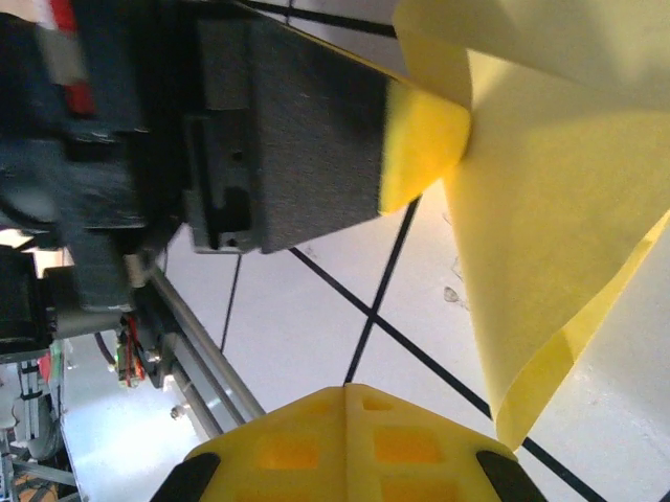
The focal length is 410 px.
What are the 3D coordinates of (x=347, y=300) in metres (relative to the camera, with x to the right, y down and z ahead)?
(0.005, 0.019, 0.176)

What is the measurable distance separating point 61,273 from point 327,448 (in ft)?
1.150

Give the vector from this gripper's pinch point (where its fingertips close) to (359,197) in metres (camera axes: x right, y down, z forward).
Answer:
(0.005, -0.050, 0.016)

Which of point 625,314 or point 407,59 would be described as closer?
point 625,314

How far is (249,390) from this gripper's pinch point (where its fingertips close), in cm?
16.8

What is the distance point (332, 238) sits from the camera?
0.587ft

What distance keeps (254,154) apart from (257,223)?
20 mm

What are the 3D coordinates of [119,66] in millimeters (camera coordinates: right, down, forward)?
(-38, -33, 72)

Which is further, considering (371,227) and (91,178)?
(371,227)

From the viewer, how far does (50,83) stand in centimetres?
7.5

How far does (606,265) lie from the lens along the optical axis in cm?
10.4

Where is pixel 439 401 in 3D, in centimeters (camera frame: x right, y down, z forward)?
(3.7, 5.2, 14.7)

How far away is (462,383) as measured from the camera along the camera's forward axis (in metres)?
0.139

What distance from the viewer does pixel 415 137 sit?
0.105 metres

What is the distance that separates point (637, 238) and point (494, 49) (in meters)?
0.065

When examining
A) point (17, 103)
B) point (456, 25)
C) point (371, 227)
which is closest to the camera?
point (17, 103)

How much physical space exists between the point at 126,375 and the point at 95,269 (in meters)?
0.315

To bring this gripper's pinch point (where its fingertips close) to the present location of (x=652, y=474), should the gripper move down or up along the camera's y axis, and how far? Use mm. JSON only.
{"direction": "down", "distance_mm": 20}

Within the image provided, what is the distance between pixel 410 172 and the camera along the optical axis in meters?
0.109

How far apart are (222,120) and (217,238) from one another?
0.113 ft

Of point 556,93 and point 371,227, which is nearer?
point 556,93

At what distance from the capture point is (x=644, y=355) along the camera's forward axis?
0.100 metres

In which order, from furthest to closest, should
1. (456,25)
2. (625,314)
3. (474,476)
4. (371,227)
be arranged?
(371,227)
(456,25)
(625,314)
(474,476)

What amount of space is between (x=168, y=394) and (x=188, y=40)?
313 mm

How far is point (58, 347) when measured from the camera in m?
0.698

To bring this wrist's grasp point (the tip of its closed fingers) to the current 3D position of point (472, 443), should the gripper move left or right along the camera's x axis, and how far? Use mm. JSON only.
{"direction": "right", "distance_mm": 19}

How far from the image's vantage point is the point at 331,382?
0.620 ft
